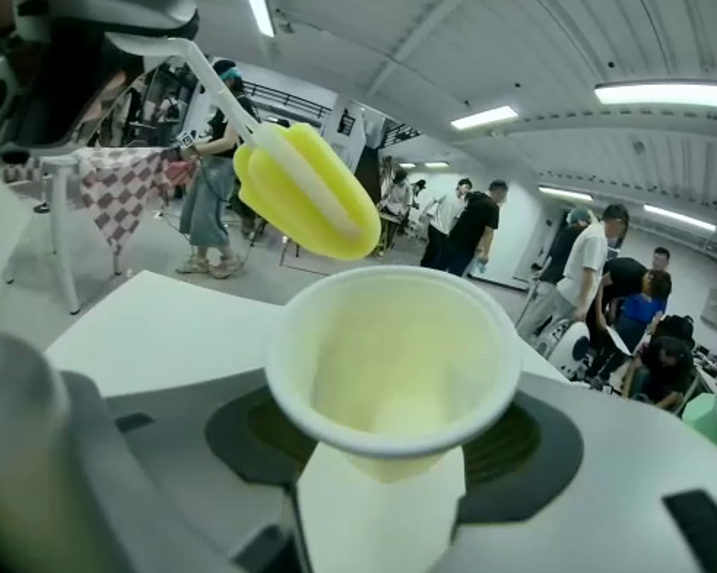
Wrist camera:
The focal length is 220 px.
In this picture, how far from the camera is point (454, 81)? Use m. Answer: 2.003
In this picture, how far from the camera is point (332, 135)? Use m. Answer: 3.599
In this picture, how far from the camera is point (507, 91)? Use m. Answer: 1.685
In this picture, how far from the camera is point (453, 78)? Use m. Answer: 1.953
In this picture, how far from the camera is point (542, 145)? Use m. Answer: 2.408
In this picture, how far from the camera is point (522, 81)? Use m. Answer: 1.384
